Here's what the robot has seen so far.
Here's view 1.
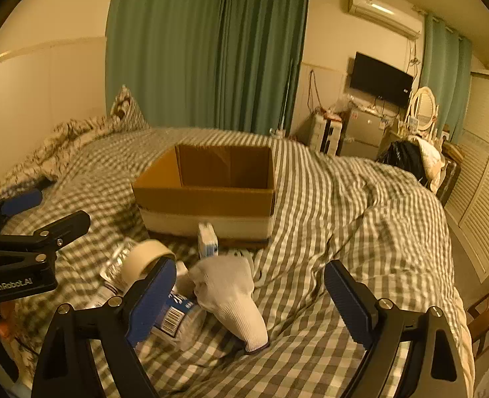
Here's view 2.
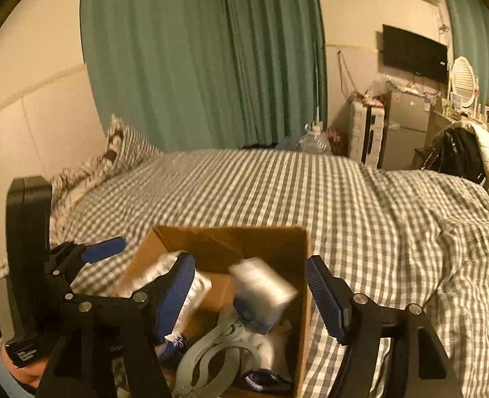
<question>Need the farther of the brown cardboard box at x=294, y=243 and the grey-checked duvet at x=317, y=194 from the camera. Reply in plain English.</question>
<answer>The grey-checked duvet is the farther one.</answer>
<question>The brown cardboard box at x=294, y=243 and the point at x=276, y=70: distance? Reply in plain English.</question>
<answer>That's roughly 207.1 cm.</answer>
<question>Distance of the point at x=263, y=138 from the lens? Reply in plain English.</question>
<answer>Around 228.3 cm.</answer>
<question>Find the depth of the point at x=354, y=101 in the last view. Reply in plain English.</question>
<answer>It's roughly 135.6 cm from the lens.</answer>
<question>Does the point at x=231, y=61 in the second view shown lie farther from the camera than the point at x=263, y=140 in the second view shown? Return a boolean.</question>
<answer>False</answer>
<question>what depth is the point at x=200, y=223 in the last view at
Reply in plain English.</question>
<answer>Approximately 40.0 cm.</answer>
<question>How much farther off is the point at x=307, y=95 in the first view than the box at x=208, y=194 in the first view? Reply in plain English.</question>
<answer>Approximately 169.8 cm.</answer>
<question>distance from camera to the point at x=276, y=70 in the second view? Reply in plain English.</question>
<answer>177.4 cm, roughly.</answer>
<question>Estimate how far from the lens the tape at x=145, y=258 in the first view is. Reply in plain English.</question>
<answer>21.9 cm or so.</answer>
